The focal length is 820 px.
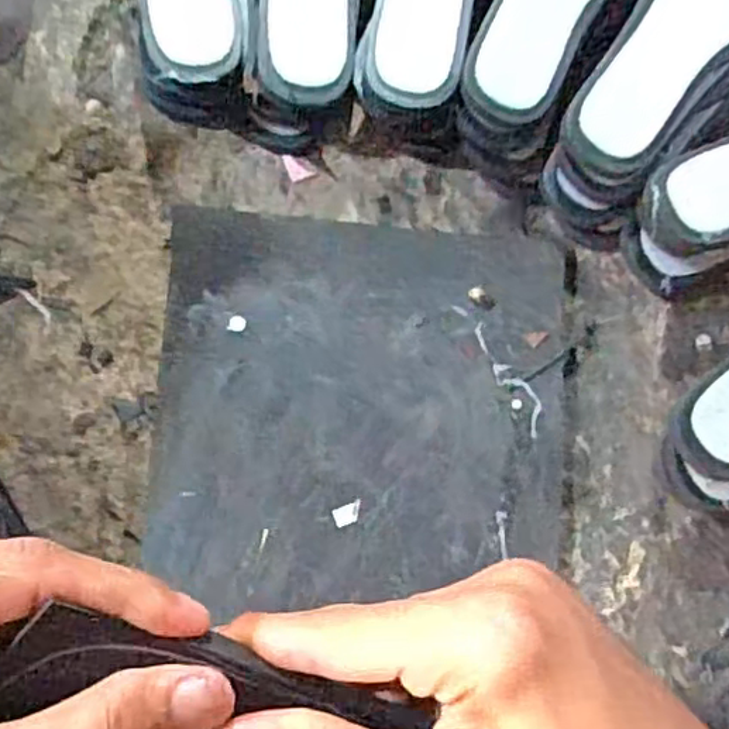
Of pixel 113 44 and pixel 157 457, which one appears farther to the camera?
pixel 113 44

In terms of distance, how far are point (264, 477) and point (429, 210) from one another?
24.3 centimetres

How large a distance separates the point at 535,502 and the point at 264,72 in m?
0.357

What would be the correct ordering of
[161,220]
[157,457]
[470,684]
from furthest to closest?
[161,220] → [157,457] → [470,684]

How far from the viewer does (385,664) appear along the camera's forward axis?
192 millimetres

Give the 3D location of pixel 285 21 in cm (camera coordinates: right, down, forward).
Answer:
(-5.7, -23.6, 61.1)

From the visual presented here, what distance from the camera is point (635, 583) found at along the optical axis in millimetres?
575

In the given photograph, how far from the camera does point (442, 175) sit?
65.5cm

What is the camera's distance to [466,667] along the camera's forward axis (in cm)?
18.1

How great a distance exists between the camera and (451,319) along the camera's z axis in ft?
2.018

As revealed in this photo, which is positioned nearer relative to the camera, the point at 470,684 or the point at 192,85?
the point at 470,684

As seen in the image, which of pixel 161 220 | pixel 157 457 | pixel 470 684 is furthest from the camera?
pixel 161 220

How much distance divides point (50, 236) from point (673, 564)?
0.506 meters

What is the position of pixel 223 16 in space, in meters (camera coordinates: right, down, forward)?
(-0.099, -0.238, 0.604)

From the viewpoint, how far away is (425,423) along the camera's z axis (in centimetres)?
58.8

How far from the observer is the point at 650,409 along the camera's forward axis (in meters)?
0.618

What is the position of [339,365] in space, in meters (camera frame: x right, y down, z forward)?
(-0.019, 0.003, 0.595)

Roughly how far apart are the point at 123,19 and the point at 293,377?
1.001 feet

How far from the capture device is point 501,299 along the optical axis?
62.2 centimetres

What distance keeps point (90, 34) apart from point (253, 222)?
0.607 ft

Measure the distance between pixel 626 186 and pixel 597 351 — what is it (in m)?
0.118

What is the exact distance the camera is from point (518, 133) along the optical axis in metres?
0.628

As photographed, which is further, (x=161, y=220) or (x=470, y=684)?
(x=161, y=220)
